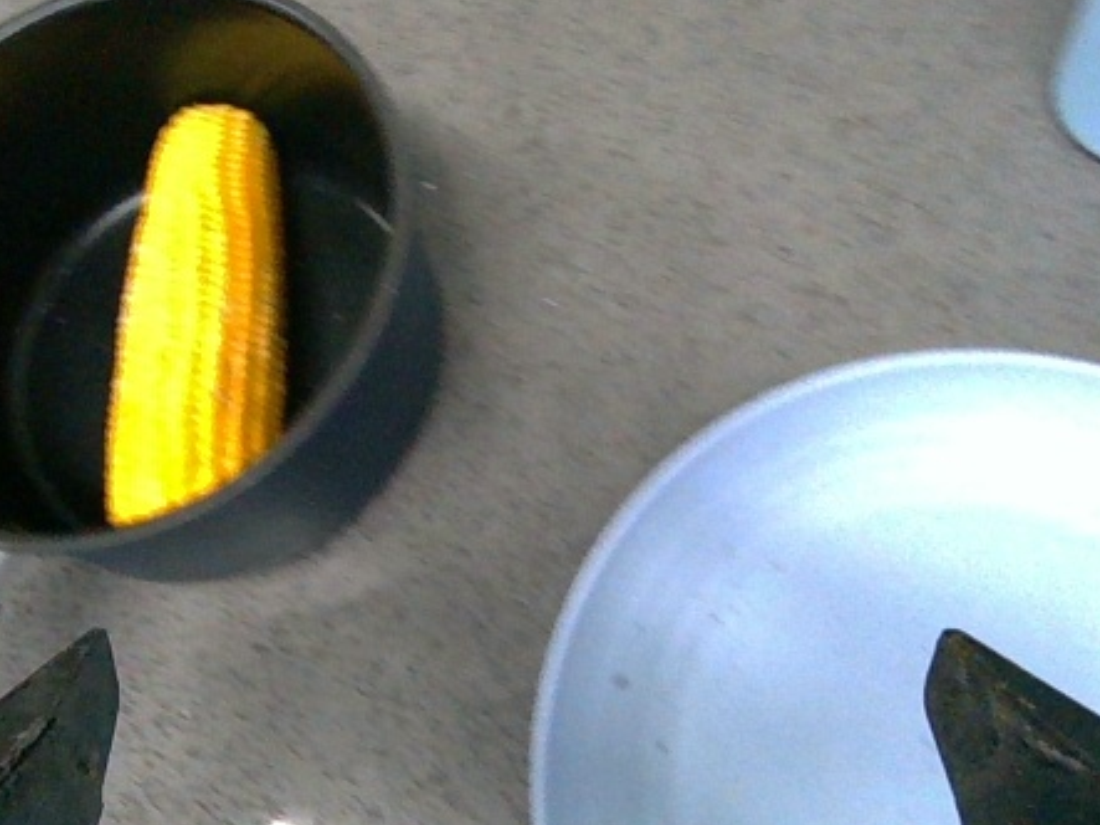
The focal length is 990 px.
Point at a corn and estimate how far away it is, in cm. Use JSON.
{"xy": [202, 349], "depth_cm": 28.8}
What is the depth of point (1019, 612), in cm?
25.3
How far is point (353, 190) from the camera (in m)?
0.34
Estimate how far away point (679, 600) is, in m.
0.27
